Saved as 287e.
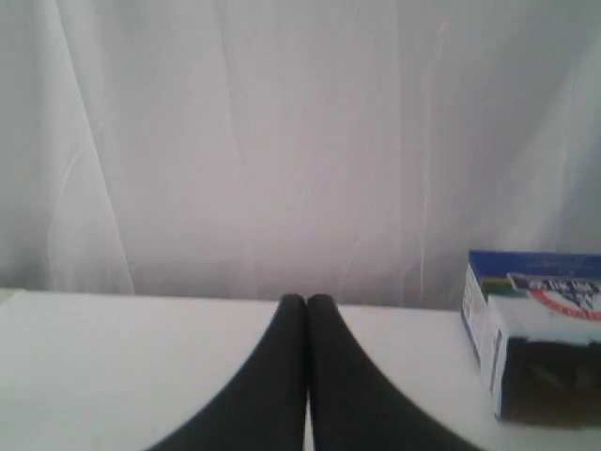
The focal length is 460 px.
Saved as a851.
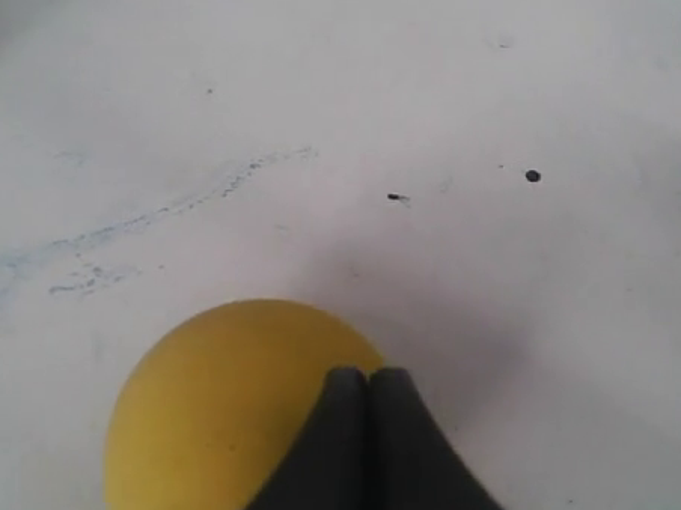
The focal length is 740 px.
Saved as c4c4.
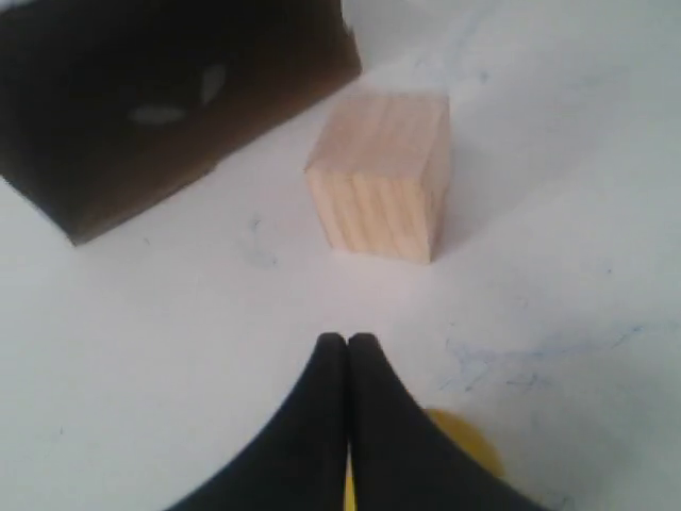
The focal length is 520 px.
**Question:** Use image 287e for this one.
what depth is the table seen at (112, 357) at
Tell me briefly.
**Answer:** Maybe 71.3 cm.

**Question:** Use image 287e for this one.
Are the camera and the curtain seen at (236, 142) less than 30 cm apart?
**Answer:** No.

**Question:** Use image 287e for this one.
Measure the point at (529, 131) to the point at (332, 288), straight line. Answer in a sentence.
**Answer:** It's about 41.2 cm.

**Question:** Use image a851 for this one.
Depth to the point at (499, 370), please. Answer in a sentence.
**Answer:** The depth is 18.1 cm.

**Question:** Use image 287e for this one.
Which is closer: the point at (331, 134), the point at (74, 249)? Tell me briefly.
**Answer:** The point at (331, 134).

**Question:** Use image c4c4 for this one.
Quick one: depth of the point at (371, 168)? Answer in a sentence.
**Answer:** Its depth is about 24.8 cm.

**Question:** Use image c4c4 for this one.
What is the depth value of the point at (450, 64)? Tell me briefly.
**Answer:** Somewhere near 38.4 cm.

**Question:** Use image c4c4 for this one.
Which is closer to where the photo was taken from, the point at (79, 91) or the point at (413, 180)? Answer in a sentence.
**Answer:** That's the point at (413, 180).

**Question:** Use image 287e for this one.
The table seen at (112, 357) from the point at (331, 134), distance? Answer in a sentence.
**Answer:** It's about 47.9 cm.

